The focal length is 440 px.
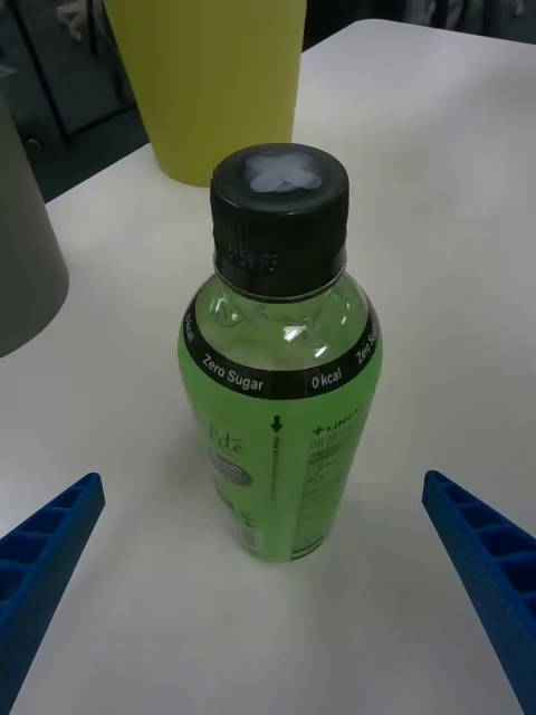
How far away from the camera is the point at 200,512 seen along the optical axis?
25.4cm

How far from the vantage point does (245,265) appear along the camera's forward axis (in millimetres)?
95

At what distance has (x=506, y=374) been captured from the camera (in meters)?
0.309

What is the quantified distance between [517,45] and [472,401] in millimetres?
742

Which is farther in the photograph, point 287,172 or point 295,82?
point 295,82

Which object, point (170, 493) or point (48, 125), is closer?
point (170, 493)

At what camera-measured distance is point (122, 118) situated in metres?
2.240

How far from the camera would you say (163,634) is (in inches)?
8.54

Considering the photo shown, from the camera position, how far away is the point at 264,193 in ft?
0.289

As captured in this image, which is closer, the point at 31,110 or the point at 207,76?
the point at 207,76

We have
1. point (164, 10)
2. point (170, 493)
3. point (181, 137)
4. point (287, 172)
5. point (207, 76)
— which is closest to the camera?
point (287, 172)

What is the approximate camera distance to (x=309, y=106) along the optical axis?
589 millimetres

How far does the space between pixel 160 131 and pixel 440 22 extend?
62.49 inches

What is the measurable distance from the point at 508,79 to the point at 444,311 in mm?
510

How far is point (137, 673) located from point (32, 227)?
284 millimetres

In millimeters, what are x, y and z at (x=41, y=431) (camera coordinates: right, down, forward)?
(-149, 48, 290)

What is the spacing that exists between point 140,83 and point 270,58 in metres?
0.125

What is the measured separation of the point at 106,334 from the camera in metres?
0.342

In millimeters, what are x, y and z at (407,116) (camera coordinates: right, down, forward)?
(182, -315, 565)

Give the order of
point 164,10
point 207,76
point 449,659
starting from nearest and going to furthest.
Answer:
point 449,659, point 164,10, point 207,76

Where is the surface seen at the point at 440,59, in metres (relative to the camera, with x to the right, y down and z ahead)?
(0.274, -0.472, 0.684)

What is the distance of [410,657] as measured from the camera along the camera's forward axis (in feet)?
0.685

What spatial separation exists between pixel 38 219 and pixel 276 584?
0.291m
